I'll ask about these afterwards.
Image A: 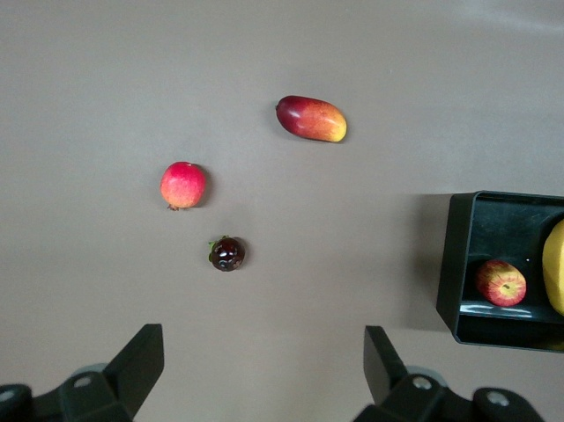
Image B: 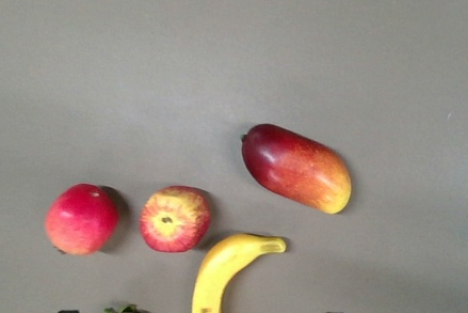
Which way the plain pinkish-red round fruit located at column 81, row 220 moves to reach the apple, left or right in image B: right.
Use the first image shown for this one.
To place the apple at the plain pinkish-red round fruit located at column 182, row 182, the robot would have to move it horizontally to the left in the image.
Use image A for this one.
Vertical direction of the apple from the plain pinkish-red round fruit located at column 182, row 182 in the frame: down
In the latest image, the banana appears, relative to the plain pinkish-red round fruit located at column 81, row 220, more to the right.
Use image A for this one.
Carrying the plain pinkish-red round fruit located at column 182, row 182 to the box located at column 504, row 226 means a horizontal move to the right in the frame.
